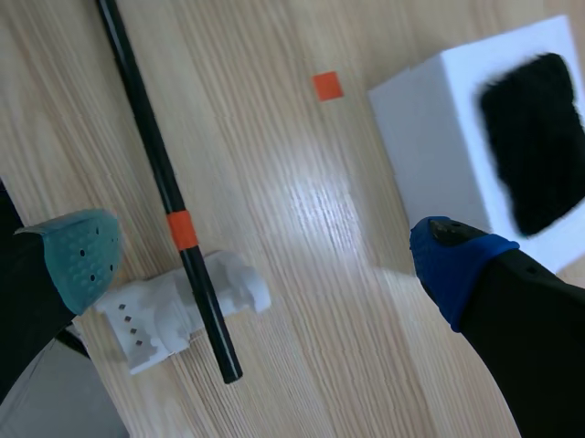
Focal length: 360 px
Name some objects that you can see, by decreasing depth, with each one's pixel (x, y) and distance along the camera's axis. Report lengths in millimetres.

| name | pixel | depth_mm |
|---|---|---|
| orange tape square | [327, 86] | 254 |
| white box | [429, 118] | 217 |
| black fuzzy cloth | [537, 135] | 207 |
| black rod | [192, 259] | 195 |
| white plastic holder | [153, 320] | 191 |

